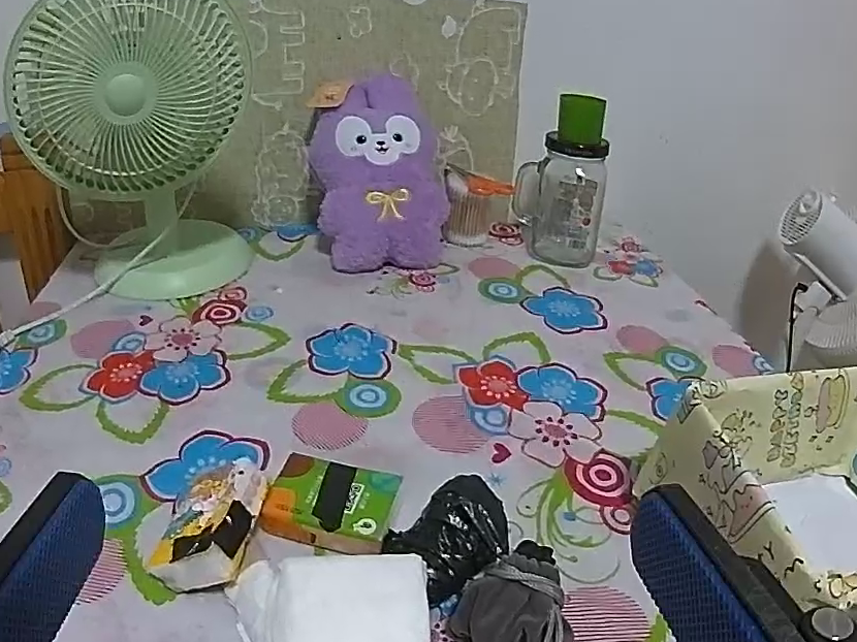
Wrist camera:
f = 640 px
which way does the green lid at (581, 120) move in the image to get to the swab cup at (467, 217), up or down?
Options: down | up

down

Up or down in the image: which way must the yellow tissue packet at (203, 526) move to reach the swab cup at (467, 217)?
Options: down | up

up

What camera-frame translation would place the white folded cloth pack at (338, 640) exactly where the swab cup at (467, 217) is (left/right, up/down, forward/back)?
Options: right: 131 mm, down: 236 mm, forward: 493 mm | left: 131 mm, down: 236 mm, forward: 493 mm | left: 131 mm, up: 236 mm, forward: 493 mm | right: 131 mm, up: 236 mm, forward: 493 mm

right: 131 mm, up: 236 mm, forward: 493 mm

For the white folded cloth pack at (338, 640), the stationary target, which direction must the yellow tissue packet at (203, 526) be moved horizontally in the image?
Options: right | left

right

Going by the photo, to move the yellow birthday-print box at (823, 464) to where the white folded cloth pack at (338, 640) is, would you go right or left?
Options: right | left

left

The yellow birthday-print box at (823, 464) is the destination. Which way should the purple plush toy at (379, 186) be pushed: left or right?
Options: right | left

right

